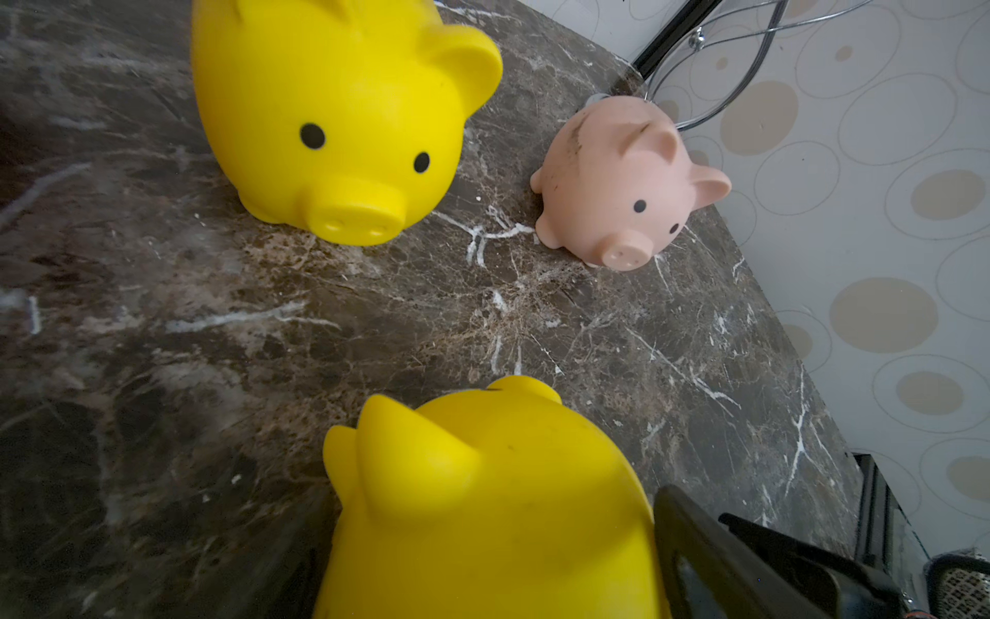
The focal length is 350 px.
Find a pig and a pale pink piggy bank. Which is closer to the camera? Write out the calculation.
Pig: pixel (342, 91), depth ≈ 10.6 cm
Pale pink piggy bank: pixel (620, 183), depth ≈ 21.5 cm
Comparison: 10.6 < 21.5
Answer: pig
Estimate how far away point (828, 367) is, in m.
0.561
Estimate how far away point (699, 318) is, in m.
0.383
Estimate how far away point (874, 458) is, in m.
0.537
